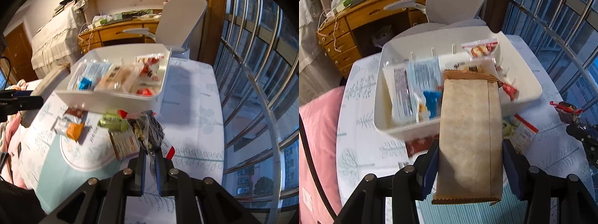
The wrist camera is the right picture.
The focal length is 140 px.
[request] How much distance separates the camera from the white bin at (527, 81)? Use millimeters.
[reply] Around 291 mm.
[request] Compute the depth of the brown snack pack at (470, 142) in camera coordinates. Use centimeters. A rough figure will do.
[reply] Its depth is about 11 cm.
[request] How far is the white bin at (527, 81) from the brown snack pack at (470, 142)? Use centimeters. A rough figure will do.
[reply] It's about 24 cm.
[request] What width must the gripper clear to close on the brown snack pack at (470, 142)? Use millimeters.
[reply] 52 mm or so.
